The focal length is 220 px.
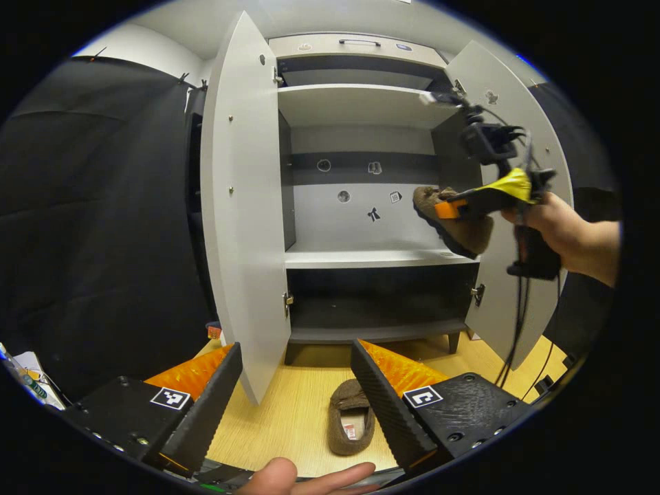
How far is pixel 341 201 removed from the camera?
0.704 metres

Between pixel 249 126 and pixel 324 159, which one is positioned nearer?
pixel 249 126

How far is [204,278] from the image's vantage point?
0.884m

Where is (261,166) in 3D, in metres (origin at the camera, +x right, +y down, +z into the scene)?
(-0.096, -0.136, 0.289)

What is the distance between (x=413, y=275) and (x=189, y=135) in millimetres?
1166

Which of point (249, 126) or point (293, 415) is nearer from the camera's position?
point (249, 126)

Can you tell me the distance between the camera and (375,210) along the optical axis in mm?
710

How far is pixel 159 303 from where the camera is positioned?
64.9 centimetres

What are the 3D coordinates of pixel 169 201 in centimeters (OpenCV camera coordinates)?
(-64.9, -22.5, 70.7)

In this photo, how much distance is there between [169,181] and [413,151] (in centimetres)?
96.7

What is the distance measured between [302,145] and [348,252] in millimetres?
464

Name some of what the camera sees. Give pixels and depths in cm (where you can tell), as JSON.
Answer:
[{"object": "wooden floor", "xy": [289, 420]}, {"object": "shoe cabinet", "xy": [358, 102], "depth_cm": 47.1}]

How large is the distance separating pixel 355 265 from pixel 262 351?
0.239 metres

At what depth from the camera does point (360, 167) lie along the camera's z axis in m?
0.689

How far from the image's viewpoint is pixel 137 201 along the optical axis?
570 millimetres

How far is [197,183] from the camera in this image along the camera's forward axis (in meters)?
0.840

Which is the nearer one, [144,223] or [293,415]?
[293,415]

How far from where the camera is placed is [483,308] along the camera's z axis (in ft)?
1.224
